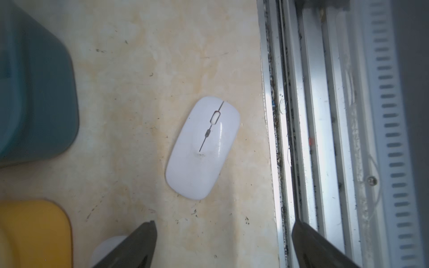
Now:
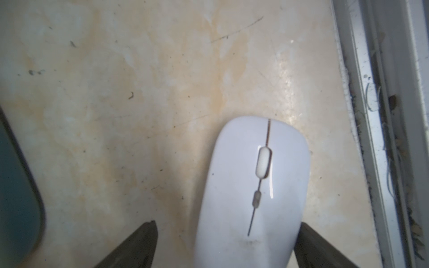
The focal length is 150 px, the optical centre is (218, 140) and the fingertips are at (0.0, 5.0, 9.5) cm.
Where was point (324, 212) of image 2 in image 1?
[246, 159]
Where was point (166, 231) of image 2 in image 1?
[153, 155]
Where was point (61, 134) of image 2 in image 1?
[104, 86]
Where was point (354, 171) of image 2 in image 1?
[263, 139]
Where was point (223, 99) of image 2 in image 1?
[201, 87]
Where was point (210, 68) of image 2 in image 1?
[197, 70]
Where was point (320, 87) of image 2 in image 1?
[251, 92]
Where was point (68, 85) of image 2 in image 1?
[117, 61]
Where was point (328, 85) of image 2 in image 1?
[254, 92]
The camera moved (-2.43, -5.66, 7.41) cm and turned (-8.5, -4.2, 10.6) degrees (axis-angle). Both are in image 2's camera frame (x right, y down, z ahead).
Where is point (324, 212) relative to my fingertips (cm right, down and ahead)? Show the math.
Match in image 1: (246, 159)
Lens distortion: small
Corrected for the turn = (246, 159) rotated by (8.5, 4.2, -10.6) degrees = (258, 130)
Parallax in y = 130 - 212 = -82 px
Pixels from centre = 130 - 140 = -10 px
Depth = (focal length * move down - pixels from centre * move ahead) / parallax = (150 * (-5.66) - (-10) * 7.41) / (-82) = (-849 - (-74.1)) / (-82) = -774.9 / (-82) = 9.4 cm
Right of the camera ≈ 6.7 cm
Down from the camera ≈ 4.2 cm
Offset = (right, down, depth) - fingertips = (6.7, 4.2, 9.4) - (0.0, 5.0, 9.5) = (6.7, -0.8, -0.1) cm
Between the fingers? no
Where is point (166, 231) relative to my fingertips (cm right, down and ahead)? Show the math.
Match in image 1: (153, 155)
Lens distortion: small
Corrected for the turn = (153, 155) rotated by (8.5, 4.2, -10.6) degrees = (168, 143)
Parallax in y = 143 - 231 = -88 px
Pixels from centre = 143 - 140 = 3 px
Depth = (focal length * move down - pixels from centre * move ahead) / parallax = (150 * (-5.66) - 3 * 7.41) / (-88) = (-849 - 22.23) / (-88) = -871.23 / (-88) = 9.9 cm
Right of the camera ≈ -3.4 cm
Down from the camera ≈ 5.6 cm
Offset = (right, down, depth) - fingertips = (-3.4, 5.6, 9.9) - (0.0, 5.0, 9.5) = (-3.4, 0.6, 0.4) cm
Between the fingers? maybe
